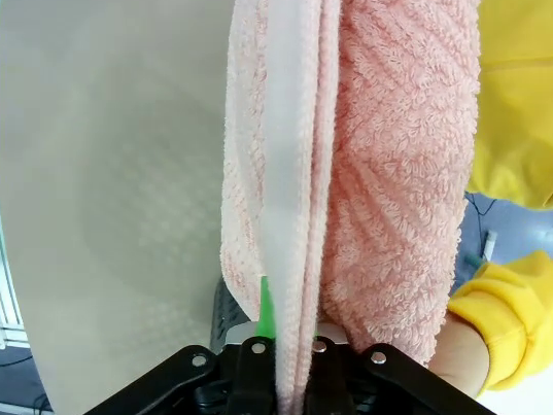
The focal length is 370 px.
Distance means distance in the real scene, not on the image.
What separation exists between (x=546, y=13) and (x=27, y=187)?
26.40 inches

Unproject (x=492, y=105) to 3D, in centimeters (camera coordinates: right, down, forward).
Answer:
(25.9, -12.2, 38.4)

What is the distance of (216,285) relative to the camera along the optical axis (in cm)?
51.2

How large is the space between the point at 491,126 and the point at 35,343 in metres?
0.729

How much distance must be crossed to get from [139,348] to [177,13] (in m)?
0.483

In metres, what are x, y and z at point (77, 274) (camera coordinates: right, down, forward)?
(-0.282, 0.095, 0.473)

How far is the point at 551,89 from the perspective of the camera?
300mm

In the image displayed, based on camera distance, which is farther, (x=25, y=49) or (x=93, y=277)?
(x=93, y=277)

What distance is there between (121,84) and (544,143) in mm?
498

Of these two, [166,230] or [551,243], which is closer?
[166,230]

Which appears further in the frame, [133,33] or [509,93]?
[133,33]

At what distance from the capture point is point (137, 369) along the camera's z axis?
535 mm

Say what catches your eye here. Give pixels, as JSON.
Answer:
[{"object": "towel", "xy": [394, 137]}]

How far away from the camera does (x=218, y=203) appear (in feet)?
1.610

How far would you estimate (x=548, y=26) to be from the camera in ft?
0.949

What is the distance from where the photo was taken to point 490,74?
14.80 inches

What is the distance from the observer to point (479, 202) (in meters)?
1.686

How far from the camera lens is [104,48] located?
15.90 inches
